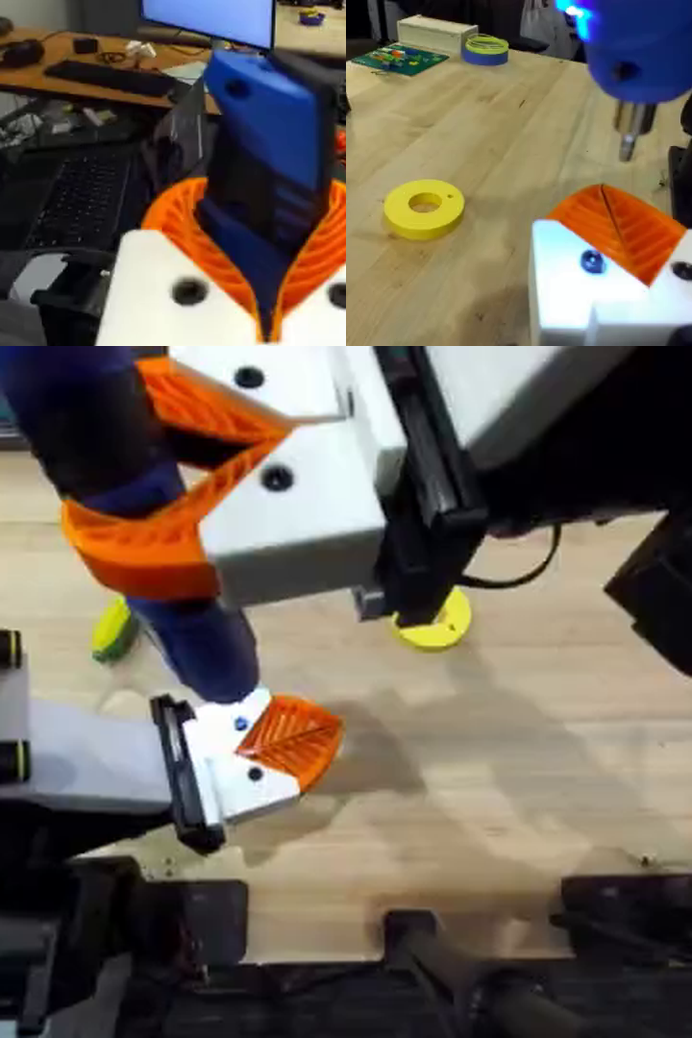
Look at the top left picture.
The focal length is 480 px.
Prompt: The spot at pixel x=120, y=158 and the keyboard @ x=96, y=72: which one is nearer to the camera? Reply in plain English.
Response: Comparing the spot at pixel x=120, y=158 and the keyboard @ x=96, y=72, the smaller distance from the camera belongs to the spot at pixel x=120, y=158.

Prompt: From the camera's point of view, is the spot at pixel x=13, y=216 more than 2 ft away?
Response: Yep.

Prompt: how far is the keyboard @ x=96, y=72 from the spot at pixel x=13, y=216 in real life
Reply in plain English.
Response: The direct distance between the spot at pixel x=13, y=216 and the keyboard @ x=96, y=72 works out to 3.6 ft.

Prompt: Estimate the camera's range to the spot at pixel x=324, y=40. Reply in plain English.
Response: The depth at the spot at pixel x=324, y=40 is 7.8 ft.

